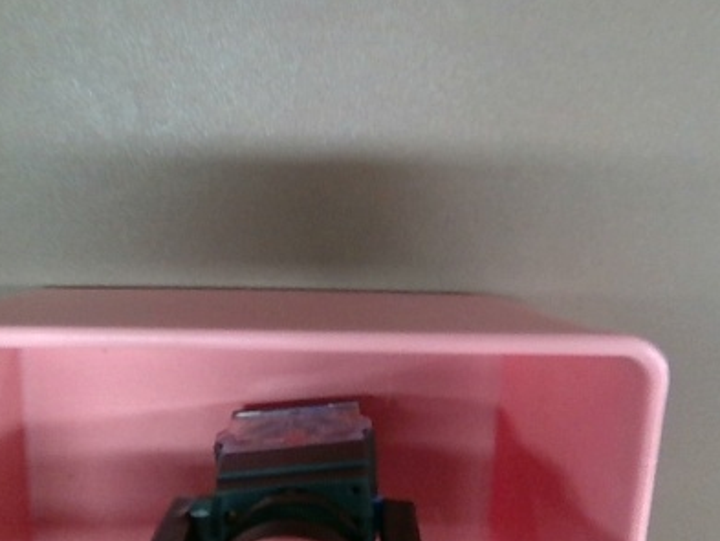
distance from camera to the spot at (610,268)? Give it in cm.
19.2 cm
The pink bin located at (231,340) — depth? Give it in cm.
11.6 cm
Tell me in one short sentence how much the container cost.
I can't tell the container's price from a photo.
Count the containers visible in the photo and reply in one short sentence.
There is one container visible.
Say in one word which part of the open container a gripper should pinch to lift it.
Rim
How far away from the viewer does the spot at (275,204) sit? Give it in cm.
18.0 cm
